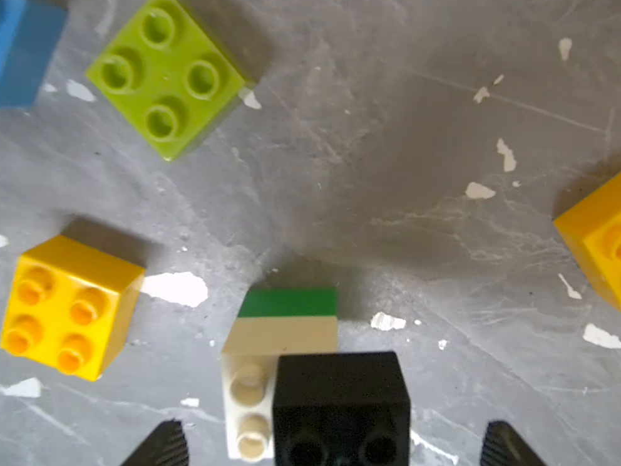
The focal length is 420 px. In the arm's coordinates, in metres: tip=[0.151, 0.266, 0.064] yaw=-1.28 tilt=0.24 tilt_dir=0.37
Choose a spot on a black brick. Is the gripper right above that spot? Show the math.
Black brick: at (339, 399)
Going straight down, the gripper lands at: (328, 442)
Error right in the picture ≈ 0.002 m
Error up in the picture ≈ 0.011 m
Picture right, in the arm's axes = (cos(yaw), sin(yaw)) = (cos(-1.28), sin(-1.28)) = (0.287, -0.958)
Picture up, in the arm's axes = (-sin(yaw), cos(yaw)) = (0.958, 0.287)
Move = error right × picture right + error up × picture up = 0.002 × (0.287, -0.958) + 0.011 × (0.958, 0.287) = (0.011, 0.001) m
Target = tip + move = (0.151, 0.266) + (0.011, 0.001) = (0.162, 0.267) m
Distance to move = √(0.011² + 0.001²) = 0.011 m
Lined up (within 0.02 m)? 0.011 < 0.02, so yes
